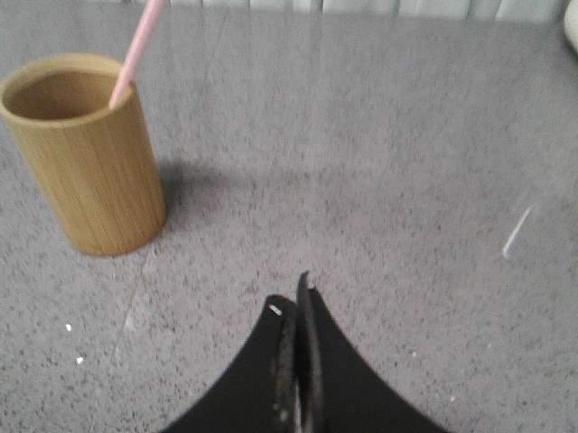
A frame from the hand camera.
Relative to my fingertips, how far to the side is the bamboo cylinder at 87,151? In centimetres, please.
About 12.5 cm left, I think.

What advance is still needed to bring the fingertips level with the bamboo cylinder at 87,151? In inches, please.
6.6 in or so.

